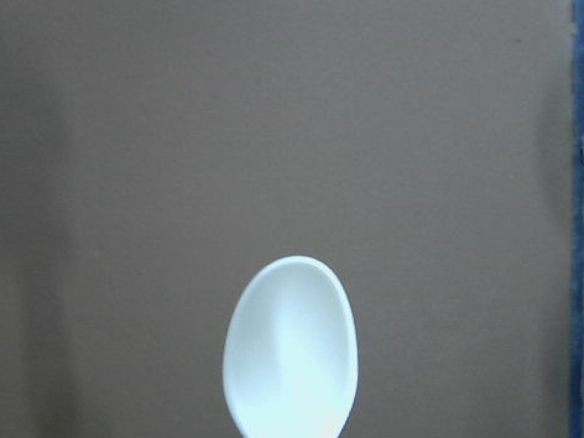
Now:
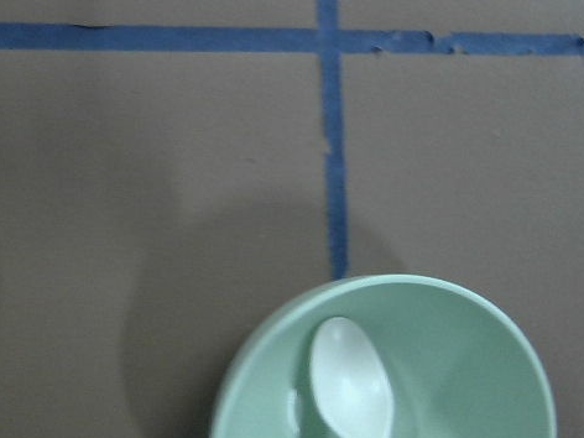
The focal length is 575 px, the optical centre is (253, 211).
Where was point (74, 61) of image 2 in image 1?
out of view
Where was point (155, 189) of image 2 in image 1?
[451, 66]
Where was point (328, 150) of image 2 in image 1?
[578, 32]
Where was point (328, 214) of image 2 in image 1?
[577, 85]
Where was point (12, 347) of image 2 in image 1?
[351, 192]
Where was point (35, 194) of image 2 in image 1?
[367, 71]
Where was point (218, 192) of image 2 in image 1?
[497, 68]
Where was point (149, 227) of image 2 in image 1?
[447, 96]
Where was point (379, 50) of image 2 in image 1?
out of view
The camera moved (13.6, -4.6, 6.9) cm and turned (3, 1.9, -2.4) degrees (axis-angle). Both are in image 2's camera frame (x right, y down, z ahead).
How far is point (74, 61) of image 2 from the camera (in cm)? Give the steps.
Match in image 1: out of view, so can't triangulate
Depth by eye ≈ 22.6 cm
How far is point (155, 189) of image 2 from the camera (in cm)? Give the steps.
Match in image 1: (451, 66)
Lens distortion: small
With the camera's turn undone = (451, 66) rotated by (-3, -1.9, 2.4) degrees = (433, 107)
Disparity in x = 433 - 155 = 278 px
Pixels from centre = 433 - 253 = 180 px
Depth = (focal length × move right - pixels from centre × move ahead) / disparity = (575 × 13.6 - 180 × 6.9) / 278 = (7820 - 1242) / 278 = 6578 / 278 = 23.7 cm
